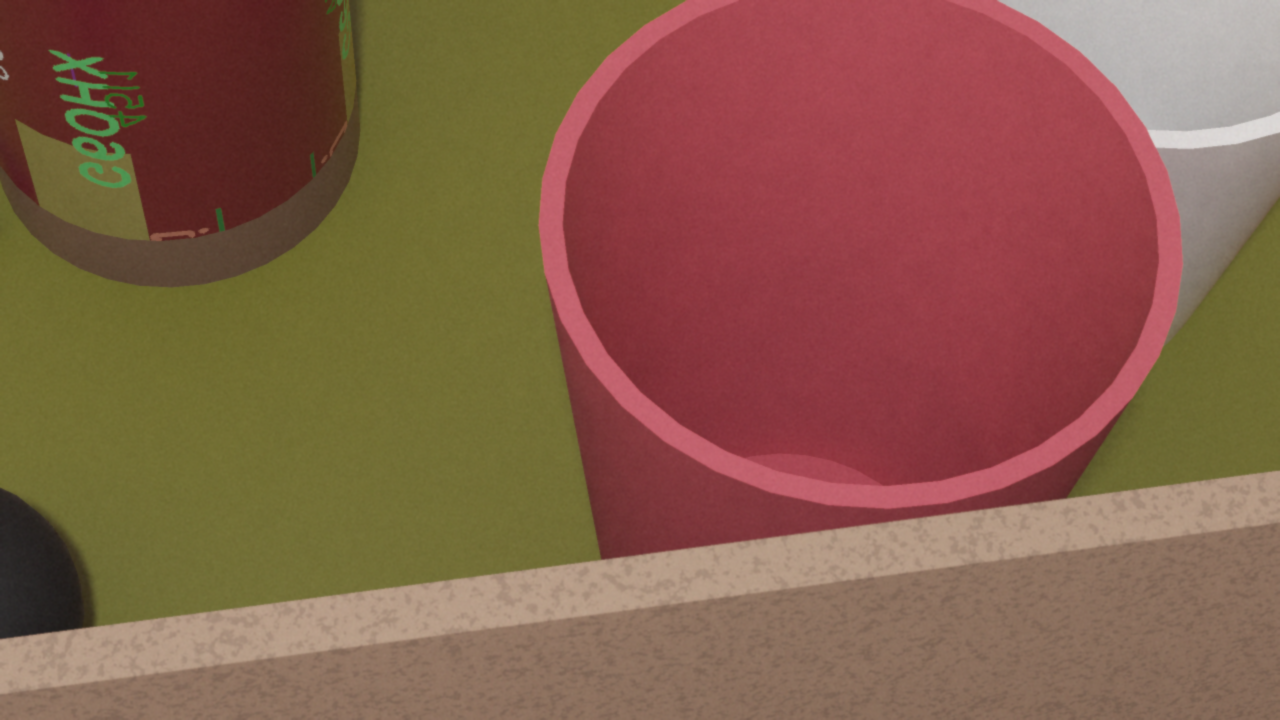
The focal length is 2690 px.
Query: Tell me if the cup seen at column 848, row 267 is farther away than the spot at column 430, row 685. Return a boolean.
Result: True
Query: Which object lies further away from the lens, the spot at column 727, row 112 or the spot at column 6, row 377?
Result: The spot at column 6, row 377
Query: Camera distance of the spot at column 667, row 531?
Result: 351 millimetres
Query: Give an estimate of the distance between the spot at column 13, row 92 and the cup seen at column 848, row 267.
Result: 135 millimetres
